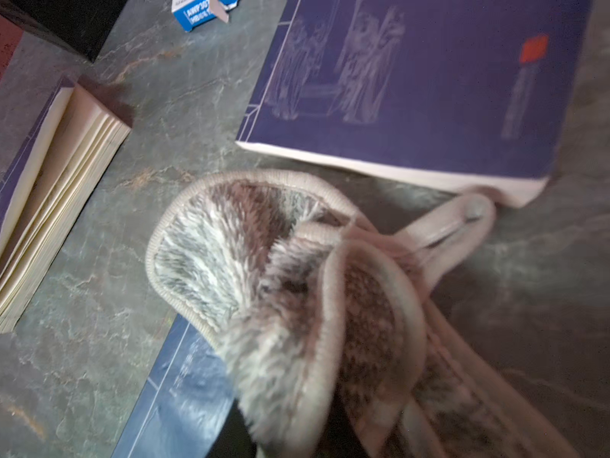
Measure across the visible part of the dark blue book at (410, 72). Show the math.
Real size ≈ 13.6 cm
Endpoints: (272, 43), (566, 106)
Size in the image = √((566 − 272)² + (106 − 43)²) = 301 px
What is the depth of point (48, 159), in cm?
18.6
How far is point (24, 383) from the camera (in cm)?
19.3
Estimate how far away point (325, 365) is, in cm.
6.1
